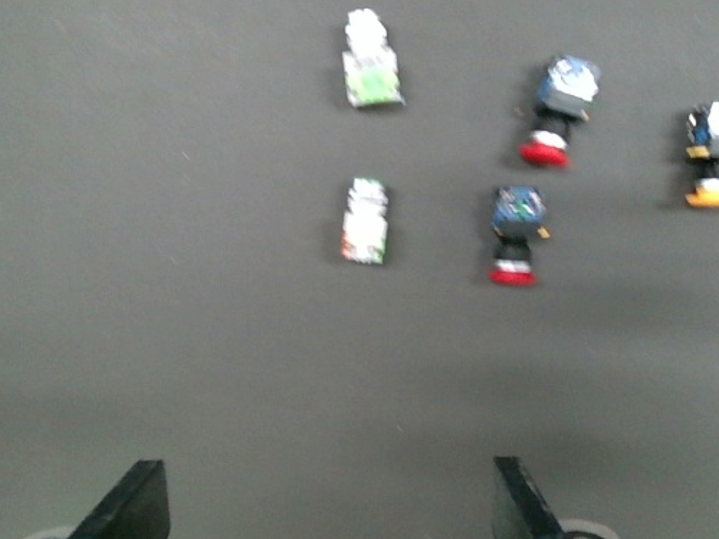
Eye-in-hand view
Prompt: distance camera the spot at pixel (387, 322)
Tell me briefly.
Response: Along the camera's viewing axis, the spot at pixel (387, 322) is 48.1 centimetres out.

Prompt: distance camera the spot at pixel (475, 492)
Tell me briefly.
Response: Along the camera's viewing axis, the spot at pixel (475, 492) is 51.2 centimetres out.

Prompt: distance camera the spot at pixel (458, 81)
Tell me briefly.
Response: Along the camera's viewing axis, the spot at pixel (458, 81) is 44.6 centimetres out.

Prompt: distance camera the spot at pixel (650, 523)
Tell me briefly.
Response: Along the camera's viewing axis, the spot at pixel (650, 523) is 52.0 centimetres out.

